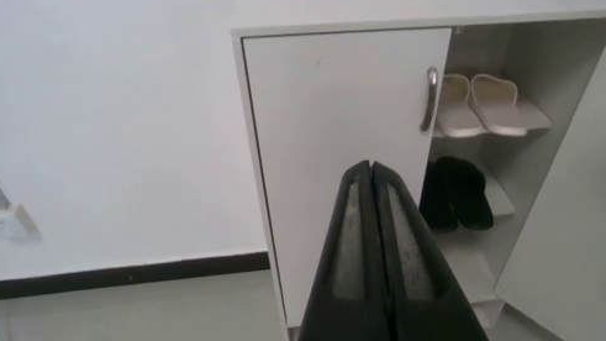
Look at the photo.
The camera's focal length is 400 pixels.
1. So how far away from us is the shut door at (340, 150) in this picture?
56.6 cm from the camera.
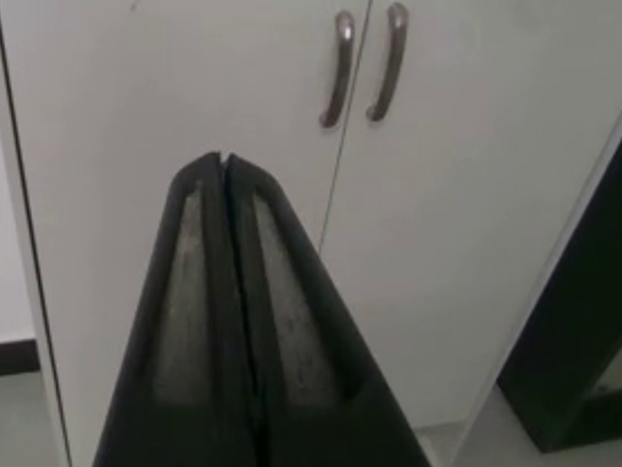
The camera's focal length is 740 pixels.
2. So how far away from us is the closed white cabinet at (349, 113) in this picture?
57.1 cm from the camera.
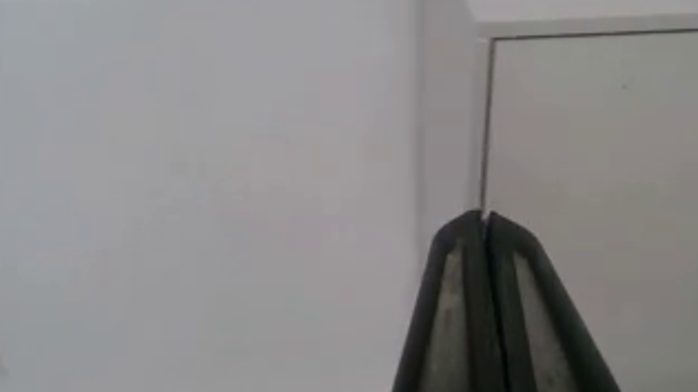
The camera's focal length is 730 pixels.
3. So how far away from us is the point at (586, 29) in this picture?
39.8 cm from the camera.
